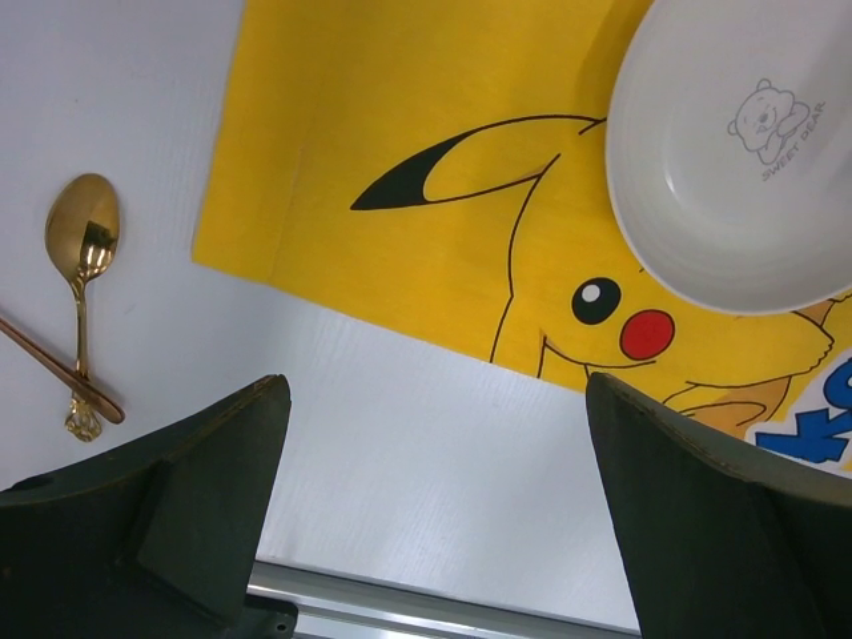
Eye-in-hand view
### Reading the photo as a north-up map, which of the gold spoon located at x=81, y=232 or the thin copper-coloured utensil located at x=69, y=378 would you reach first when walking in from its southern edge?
The thin copper-coloured utensil.

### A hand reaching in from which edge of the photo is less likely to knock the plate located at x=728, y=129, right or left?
Left.

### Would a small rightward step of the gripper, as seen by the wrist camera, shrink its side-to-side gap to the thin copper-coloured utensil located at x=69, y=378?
No.

